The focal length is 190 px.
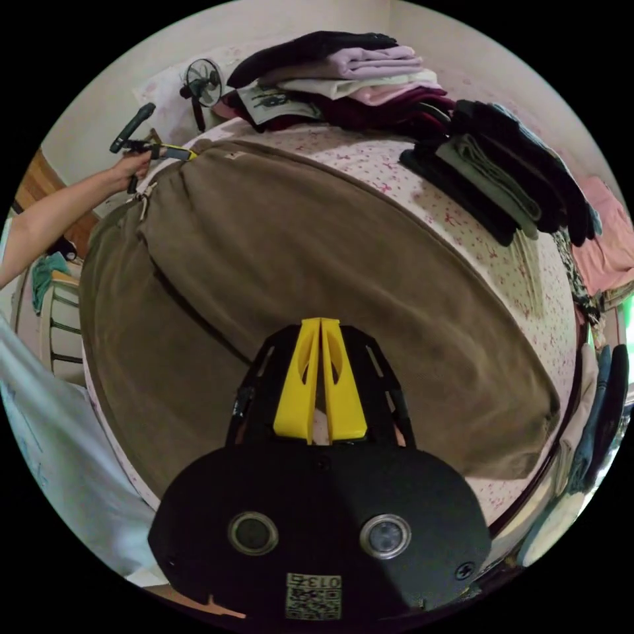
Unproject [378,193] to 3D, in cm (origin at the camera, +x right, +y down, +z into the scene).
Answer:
(8.6, -18.2, 22.0)

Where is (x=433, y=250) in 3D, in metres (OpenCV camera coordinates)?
(0.148, -0.091, 0.201)

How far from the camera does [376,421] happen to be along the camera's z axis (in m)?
0.061

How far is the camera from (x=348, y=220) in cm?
21.3

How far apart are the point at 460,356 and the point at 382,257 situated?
0.464 feet

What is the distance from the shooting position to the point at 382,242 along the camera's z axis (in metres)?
0.205

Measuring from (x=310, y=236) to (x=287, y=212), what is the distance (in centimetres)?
5.3

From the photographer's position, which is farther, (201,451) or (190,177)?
(190,177)

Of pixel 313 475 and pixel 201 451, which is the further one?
pixel 201 451

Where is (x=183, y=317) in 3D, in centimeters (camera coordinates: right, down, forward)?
(-15.5, -0.4, 18.0)

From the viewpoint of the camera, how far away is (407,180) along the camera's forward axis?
24.7 centimetres

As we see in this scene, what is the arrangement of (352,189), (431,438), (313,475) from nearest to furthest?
1. (313,475)
2. (431,438)
3. (352,189)

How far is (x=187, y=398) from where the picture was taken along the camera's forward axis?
0.538ft

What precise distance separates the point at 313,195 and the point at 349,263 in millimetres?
121

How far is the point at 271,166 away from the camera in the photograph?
0.233 meters

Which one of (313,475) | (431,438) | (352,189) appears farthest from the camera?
(352,189)

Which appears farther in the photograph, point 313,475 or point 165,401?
point 165,401

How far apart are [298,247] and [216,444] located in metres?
0.237

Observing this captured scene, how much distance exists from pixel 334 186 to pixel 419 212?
13.3 cm

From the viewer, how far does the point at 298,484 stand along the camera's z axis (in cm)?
3.9

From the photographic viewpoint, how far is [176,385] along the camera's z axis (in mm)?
167

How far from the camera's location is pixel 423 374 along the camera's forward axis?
0.162 meters

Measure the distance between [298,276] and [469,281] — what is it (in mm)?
220
